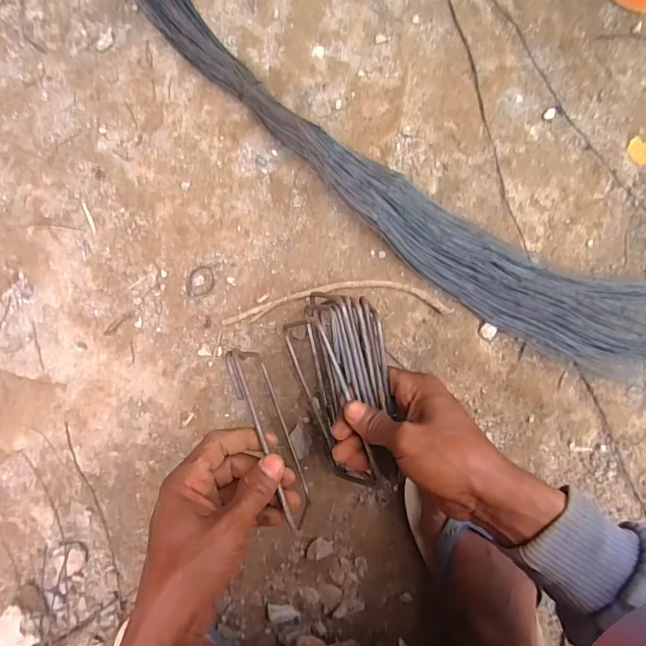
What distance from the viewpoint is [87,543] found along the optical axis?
452 millimetres

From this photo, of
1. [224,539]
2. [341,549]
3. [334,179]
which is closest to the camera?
[224,539]

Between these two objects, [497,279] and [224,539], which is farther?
[497,279]

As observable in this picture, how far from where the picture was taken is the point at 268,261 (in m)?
0.461

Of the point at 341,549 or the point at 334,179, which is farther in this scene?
the point at 341,549

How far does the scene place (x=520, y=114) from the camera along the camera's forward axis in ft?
1.536

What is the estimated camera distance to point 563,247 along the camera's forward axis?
1.562 feet

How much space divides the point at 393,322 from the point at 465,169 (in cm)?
16.7

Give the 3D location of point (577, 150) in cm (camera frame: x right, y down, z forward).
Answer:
(26.4, -17.8, 47.9)

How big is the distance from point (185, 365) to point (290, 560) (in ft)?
0.734

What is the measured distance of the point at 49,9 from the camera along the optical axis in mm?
448

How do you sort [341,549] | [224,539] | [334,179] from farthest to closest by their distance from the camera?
[341,549] → [334,179] → [224,539]

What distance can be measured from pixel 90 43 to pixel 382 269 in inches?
14.21

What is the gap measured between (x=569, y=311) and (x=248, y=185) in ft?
1.081

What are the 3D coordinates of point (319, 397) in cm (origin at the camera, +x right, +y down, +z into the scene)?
(-0.3, 7.2, 44.9)

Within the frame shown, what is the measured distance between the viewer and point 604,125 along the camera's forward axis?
0.484 metres

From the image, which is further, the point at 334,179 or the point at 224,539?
the point at 334,179

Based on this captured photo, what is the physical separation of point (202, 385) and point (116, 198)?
203 mm

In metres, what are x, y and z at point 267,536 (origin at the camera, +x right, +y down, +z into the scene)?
(-0.056, 0.216, 0.468)

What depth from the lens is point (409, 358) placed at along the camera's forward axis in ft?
1.497

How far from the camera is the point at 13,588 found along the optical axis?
1.497 feet

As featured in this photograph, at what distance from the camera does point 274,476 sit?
32.4cm

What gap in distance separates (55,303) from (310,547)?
1.123 ft
